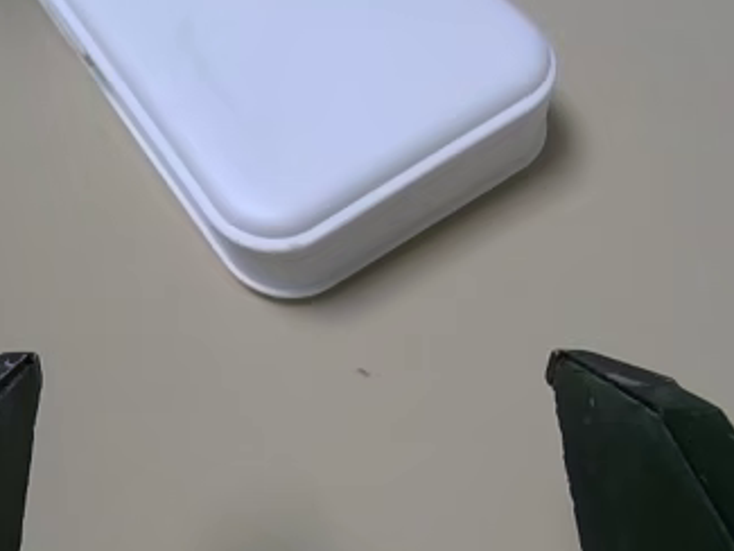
What is the distance between the camera and the spot at column 249, row 199 in inches? Roughly is fine. -> Close to 7 inches.
Please compare the spot at column 138, row 211 and the spot at column 606, row 529 and say which is nearer to the camera. -> The closer one is the spot at column 606, row 529.
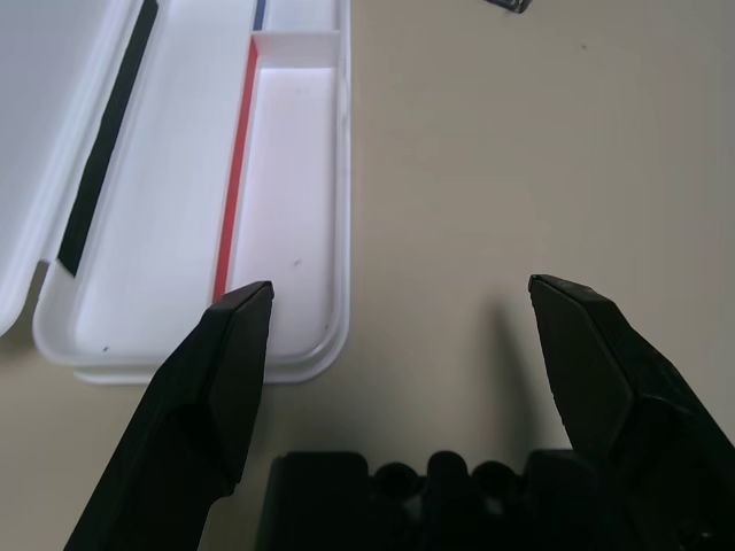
What is the distance between the camera and the spot at column 701, row 206 in inches? Roughly is fine. -> Close to 6 inches.
Please compare the spot at column 363, row 265 and the spot at column 405, row 31 and say which is nearer to the camera. -> The closer one is the spot at column 363, row 265.
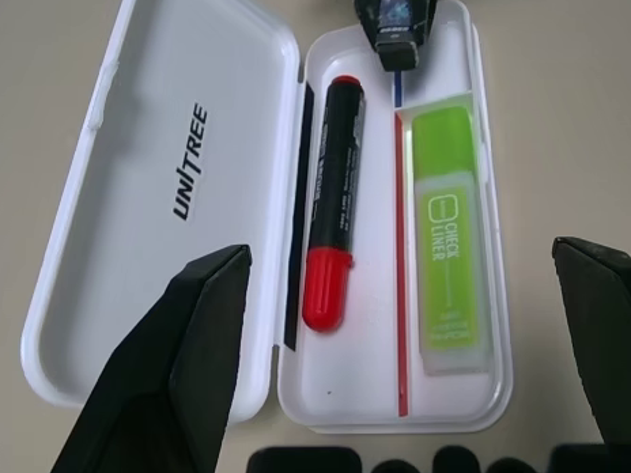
What is the distance between the camera and the spot at column 512, row 150 in inches? Roughly is fine. -> Close to 9 inches.
Please compare the spot at column 218, row 420 and the spot at column 418, row 411 and say which is nearer to the camera. -> The closer one is the spot at column 218, row 420.
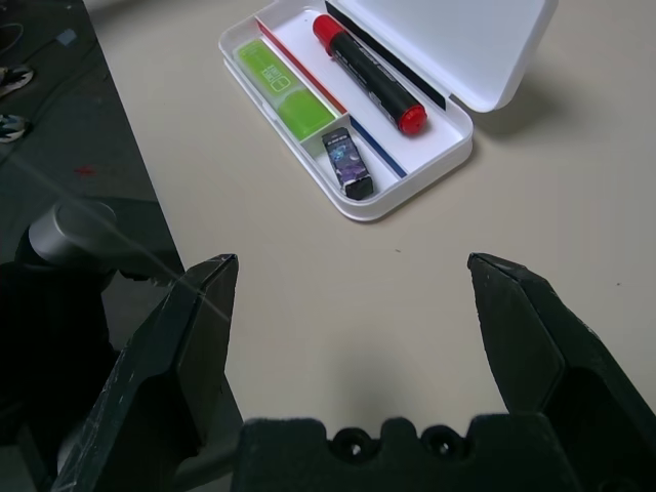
What is the distance between the camera and the spot at column 628, row 210 in inches? Roughly is fine. -> Close to 7 inches.
Please compare the spot at column 329, row 256 and the spot at column 571, row 402 and say which is nearer to the camera. -> The closer one is the spot at column 571, row 402.
